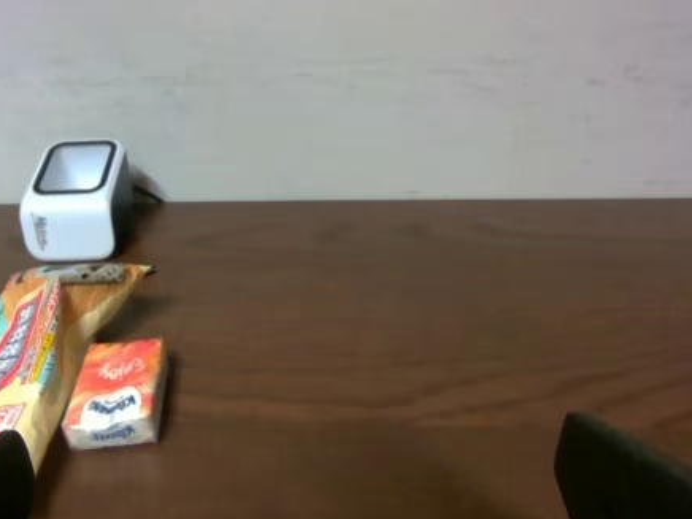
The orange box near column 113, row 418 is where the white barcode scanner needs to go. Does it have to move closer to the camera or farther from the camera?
closer
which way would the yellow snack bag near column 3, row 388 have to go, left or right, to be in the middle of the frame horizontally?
right
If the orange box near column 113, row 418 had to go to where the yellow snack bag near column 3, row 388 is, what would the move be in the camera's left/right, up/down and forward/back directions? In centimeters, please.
left 7, then up 2, then forward 1
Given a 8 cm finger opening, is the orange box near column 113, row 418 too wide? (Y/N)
N
